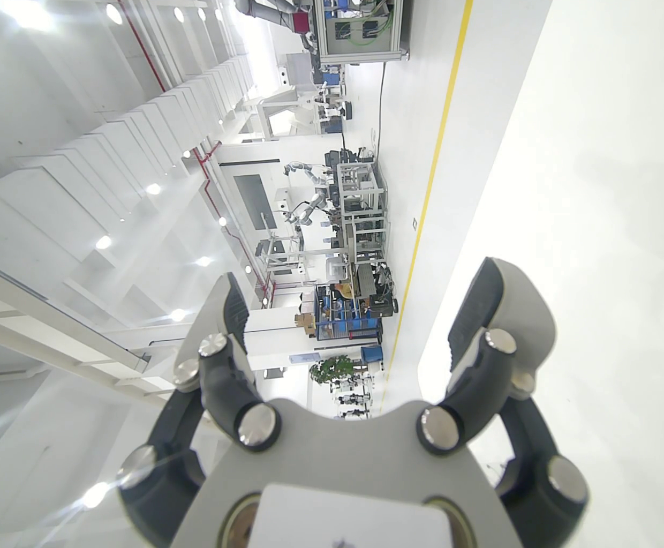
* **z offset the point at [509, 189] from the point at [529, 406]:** 0.2 metres
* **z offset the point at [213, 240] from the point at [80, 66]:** 3.0 metres
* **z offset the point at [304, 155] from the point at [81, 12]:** 2.8 metres
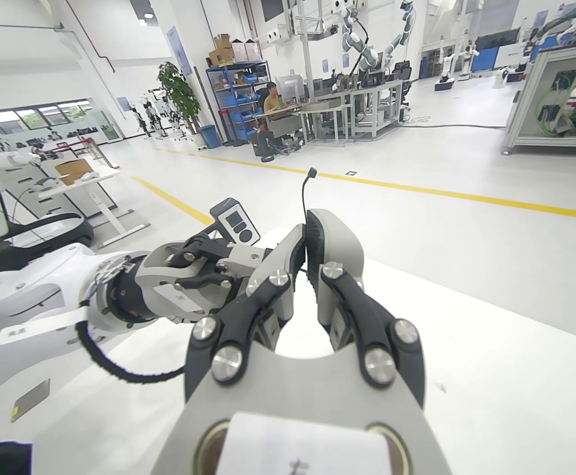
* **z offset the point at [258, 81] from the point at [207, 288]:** 4.5 metres
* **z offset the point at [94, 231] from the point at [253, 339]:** 2.3 metres
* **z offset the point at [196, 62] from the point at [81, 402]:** 4.0 metres
